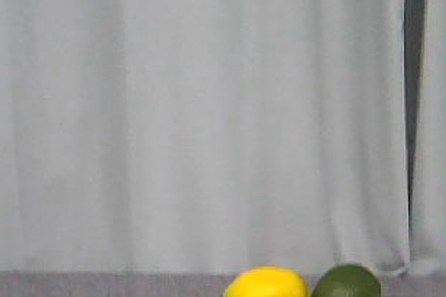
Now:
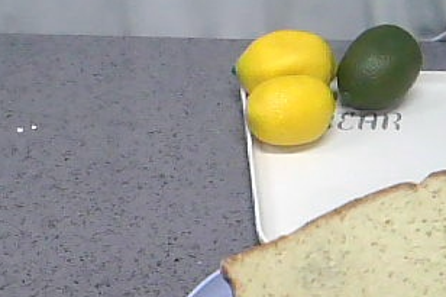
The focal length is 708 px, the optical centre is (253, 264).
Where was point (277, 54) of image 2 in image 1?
[258, 287]
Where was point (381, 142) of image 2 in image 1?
out of view
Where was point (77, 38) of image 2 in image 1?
[87, 275]
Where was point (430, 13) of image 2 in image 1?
[389, 254]
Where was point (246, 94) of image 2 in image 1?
out of view
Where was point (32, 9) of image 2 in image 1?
[51, 252]
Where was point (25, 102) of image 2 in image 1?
out of view
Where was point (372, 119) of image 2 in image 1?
out of view
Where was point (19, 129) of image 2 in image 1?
out of view
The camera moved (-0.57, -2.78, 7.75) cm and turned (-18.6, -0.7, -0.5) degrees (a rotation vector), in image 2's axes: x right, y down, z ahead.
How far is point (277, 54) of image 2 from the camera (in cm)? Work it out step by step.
Match in image 1: (258, 287)
Lens distortion: small
Corrected for the turn = (258, 287) rotated by (18.6, 0.7, 0.5) degrees = (268, 51)
Parallax in x = 268 - 277 = -9 px, too small to triangulate
Estimated depth ≈ 59.9 cm
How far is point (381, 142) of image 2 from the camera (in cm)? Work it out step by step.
Match in image 1: out of view, so can't triangulate
Estimated depth ≈ 60.8 cm
